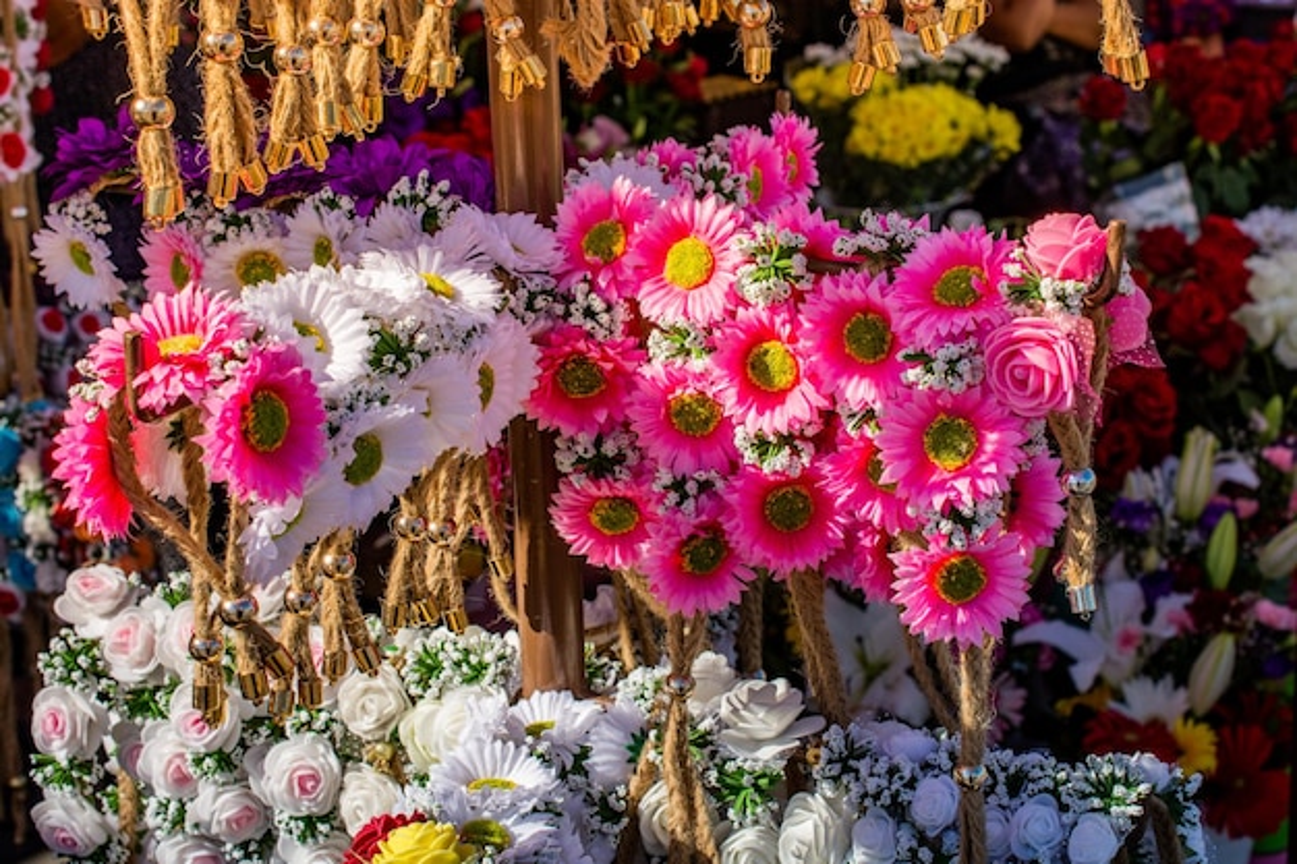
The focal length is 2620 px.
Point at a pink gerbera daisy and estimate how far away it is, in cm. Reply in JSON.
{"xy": [266, 427], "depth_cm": 98.6}
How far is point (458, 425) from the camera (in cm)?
106.4
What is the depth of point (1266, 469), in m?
1.732
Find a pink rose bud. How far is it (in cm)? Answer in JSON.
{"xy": [1032, 365], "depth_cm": 102.7}
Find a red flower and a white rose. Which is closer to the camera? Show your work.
Red flower: pixel (1246, 784), depth ≈ 166.9 cm
White rose: pixel (765, 720), depth ≈ 114.9 cm
Depths: 114.9 < 166.9
Closer: white rose
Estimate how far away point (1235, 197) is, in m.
1.945
